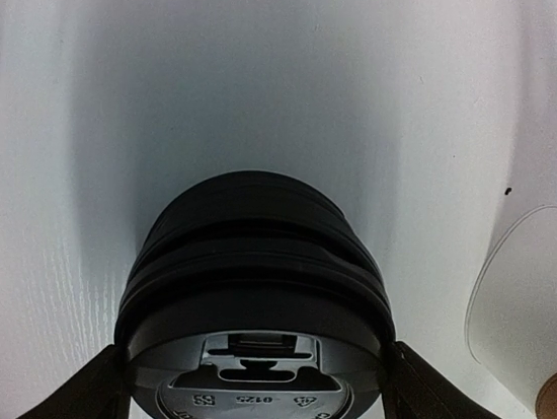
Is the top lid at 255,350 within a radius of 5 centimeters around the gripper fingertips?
Yes.

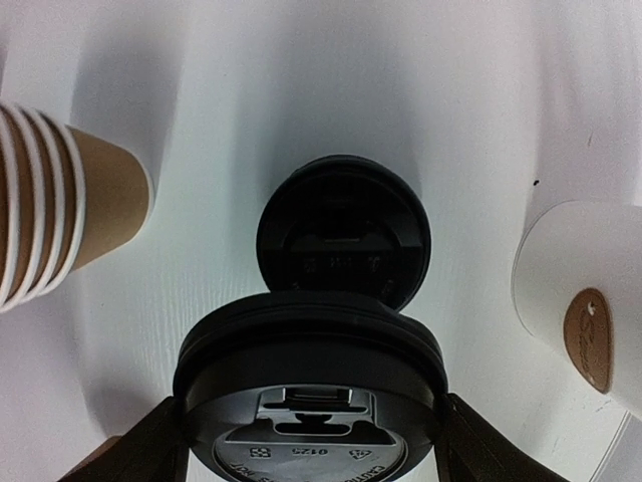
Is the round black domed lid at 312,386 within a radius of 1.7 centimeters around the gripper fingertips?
No.

